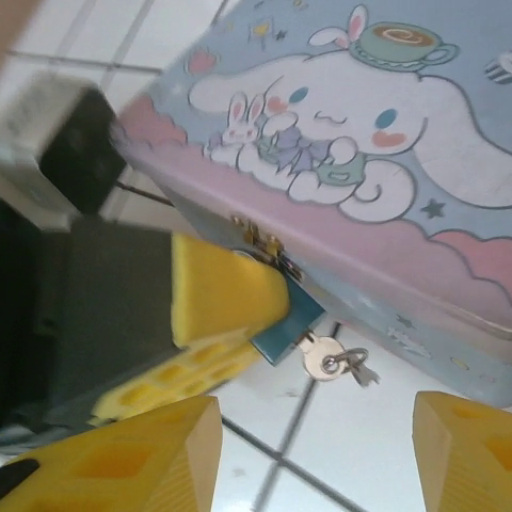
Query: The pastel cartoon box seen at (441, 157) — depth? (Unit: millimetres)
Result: Roughly 114 millimetres.
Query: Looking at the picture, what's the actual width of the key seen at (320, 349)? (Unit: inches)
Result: Roughly 0.5 inches.
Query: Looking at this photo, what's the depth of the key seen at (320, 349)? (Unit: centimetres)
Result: Roughly 13.4 centimetres.
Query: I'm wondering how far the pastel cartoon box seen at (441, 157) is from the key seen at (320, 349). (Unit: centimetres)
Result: Roughly 6.8 centimetres.
